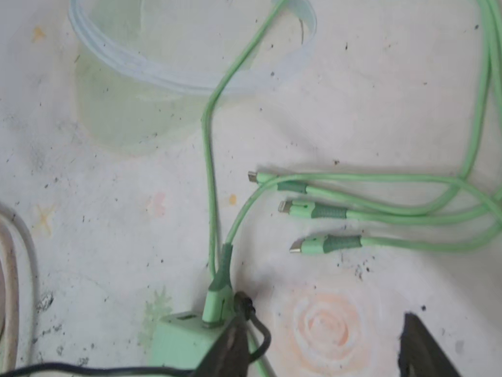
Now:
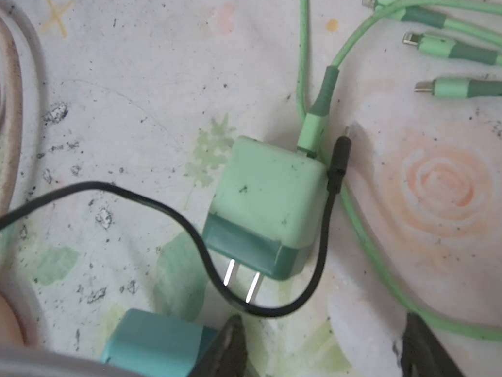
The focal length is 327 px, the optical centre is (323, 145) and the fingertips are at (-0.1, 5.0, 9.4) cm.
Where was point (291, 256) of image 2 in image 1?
out of view
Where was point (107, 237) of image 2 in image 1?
out of view
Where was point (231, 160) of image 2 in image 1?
[155, 340]
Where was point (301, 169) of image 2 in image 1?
[200, 345]
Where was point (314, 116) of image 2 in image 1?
[212, 292]
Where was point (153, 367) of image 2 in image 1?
out of view
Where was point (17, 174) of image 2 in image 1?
[16, 361]
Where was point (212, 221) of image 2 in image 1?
out of view
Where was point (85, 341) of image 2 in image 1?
out of view
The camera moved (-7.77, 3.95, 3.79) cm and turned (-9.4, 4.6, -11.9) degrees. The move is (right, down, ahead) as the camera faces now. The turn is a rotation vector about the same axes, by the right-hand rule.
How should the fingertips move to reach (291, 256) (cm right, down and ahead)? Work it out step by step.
Same point in image 1: out of view, so can't triangulate
Depth ≈ 12.1 cm
Right of the camera ≈ -1.2 cm
Down from the camera ≈ 3.8 cm
From the fingertips = (right, down, depth) − fingertips = (-1.2, 3.8, 12.1) − (-0.1, 5.0, 9.4) = (-1.1, -1.2, 2.7) cm
Is that point where the fingertips would close? no
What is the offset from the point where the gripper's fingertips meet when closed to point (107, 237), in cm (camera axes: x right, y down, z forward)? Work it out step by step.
Same point in image 1: out of view, so can't triangulate
Depth ≈ 17.2 cm
Right of the camera ≈ -11.4 cm
Down from the camera ≈ 4.5 cm
From the fingertips = (right, down, depth) − fingertips = (-11.4, 4.5, 17.2) − (-0.1, 5.0, 9.4) = (-11.3, -0.5, 7.8) cm
Is that point where the fingertips would close? no
